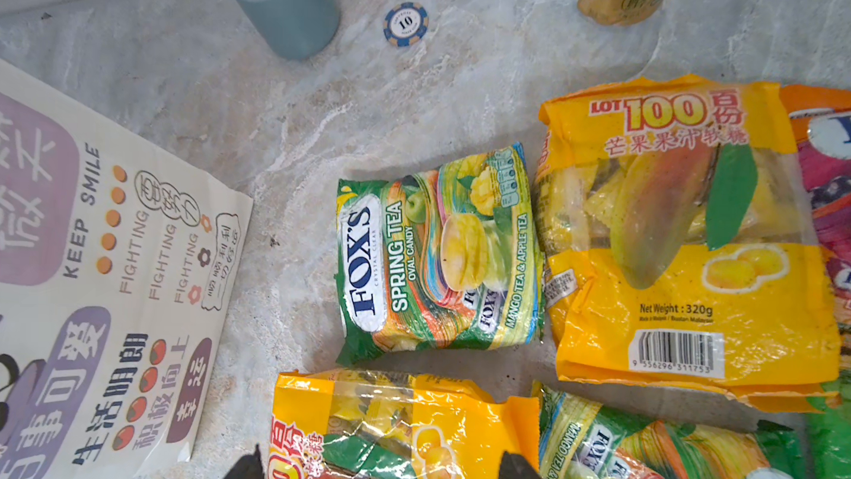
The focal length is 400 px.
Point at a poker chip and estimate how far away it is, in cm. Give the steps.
Location: (405, 23)
Edges: (384, 35), (427, 14)
Apparent size = √((427 − 384)² + (35 − 14)²) = 48 px
Physical size ≈ 4.1 cm
Depth = focal length × physical size / apparent size = 400 × 4.1 / 48 = 34.2 cm
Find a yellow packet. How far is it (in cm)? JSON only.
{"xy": [689, 298], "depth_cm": 22.8}
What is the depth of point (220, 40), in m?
0.407
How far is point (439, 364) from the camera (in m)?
0.296
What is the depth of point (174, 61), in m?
0.416
